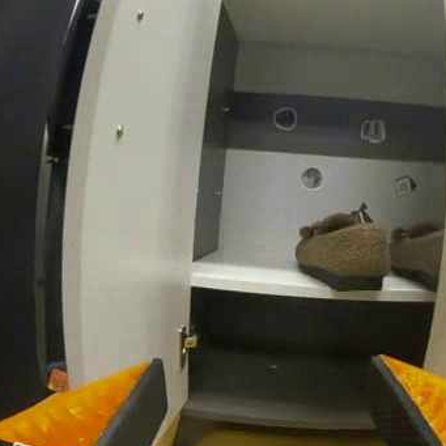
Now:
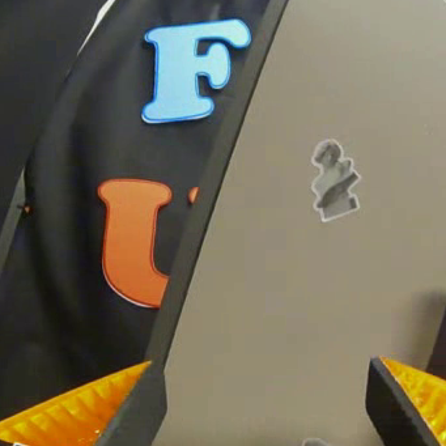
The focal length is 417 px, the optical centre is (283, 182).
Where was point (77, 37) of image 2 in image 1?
[65, 13]
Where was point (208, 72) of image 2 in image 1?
hidden
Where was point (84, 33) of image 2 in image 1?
[70, 9]
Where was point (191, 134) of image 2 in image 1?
hidden
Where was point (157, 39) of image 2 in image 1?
hidden
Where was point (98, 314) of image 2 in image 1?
hidden
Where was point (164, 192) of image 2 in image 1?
hidden
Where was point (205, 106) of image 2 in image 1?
hidden
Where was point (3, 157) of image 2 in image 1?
[28, 122]
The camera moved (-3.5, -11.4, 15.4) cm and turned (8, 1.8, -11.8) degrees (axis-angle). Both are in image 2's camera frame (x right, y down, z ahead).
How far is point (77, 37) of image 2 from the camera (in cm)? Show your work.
Match in image 1: (65, 13)
Lens distortion: too large to triangulate
Depth: about 88.9 cm
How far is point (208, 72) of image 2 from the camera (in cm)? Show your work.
Match in image 1: hidden, so can't triangulate
Depth: about 101.8 cm
